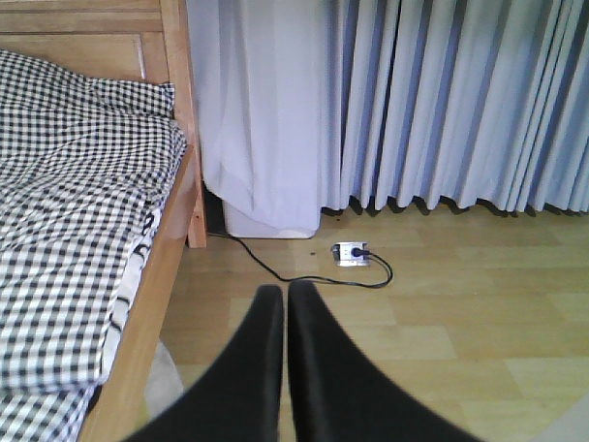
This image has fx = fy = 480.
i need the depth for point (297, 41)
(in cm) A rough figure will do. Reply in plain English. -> Point (297, 41) has a depth from the camera of 144cm.
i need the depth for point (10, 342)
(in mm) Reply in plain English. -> Point (10, 342) appears at a camera distance of 620mm.
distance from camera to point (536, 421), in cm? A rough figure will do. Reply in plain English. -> The distance from the camera to point (536, 421) is 117cm.
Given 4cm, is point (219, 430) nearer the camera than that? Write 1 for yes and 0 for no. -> 0
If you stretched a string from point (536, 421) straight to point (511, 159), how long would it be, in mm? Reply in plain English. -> Straight-line distance, point (536, 421) to point (511, 159): 963mm.
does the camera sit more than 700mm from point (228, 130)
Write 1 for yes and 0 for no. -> 1
